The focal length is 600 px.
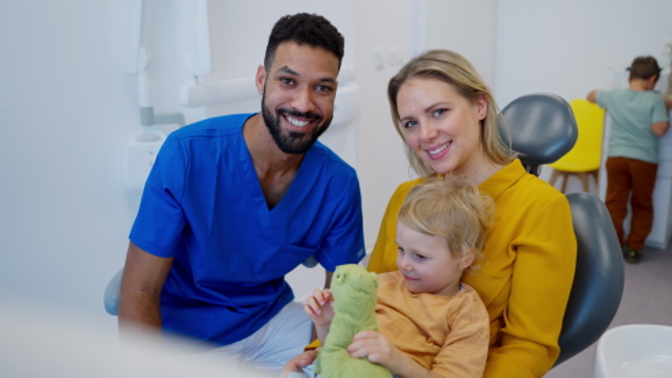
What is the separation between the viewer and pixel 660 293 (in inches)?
105

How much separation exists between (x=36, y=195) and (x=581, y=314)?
144 cm

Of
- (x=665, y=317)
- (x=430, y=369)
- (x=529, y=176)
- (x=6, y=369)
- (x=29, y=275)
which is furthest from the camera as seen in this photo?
(x=665, y=317)

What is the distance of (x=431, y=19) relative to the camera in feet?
10.9

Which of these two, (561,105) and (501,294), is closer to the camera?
(501,294)

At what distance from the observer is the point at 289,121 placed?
1.32 metres

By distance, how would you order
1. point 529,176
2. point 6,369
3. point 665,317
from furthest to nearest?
point 665,317 → point 529,176 → point 6,369

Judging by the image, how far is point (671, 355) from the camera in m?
1.19

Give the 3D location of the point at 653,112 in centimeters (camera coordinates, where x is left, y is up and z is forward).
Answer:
(-155, 37, 291)

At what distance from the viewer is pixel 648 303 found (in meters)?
2.59

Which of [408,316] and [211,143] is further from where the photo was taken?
[211,143]

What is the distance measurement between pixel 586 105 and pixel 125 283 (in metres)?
3.09

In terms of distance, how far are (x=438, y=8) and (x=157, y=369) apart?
3386 mm

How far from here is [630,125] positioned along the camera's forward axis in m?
2.97

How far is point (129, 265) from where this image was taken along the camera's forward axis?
129 cm

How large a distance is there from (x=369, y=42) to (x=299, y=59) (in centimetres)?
172

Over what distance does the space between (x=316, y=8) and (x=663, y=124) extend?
1.82 m

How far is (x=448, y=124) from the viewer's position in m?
1.18

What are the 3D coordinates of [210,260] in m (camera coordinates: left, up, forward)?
(0.28, -0.16, 1.35)

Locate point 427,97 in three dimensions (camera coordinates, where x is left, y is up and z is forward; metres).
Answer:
(-0.18, 0.18, 1.18)

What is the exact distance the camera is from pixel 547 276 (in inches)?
41.6

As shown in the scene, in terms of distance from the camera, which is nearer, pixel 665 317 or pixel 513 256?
pixel 513 256

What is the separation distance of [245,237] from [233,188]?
12 cm
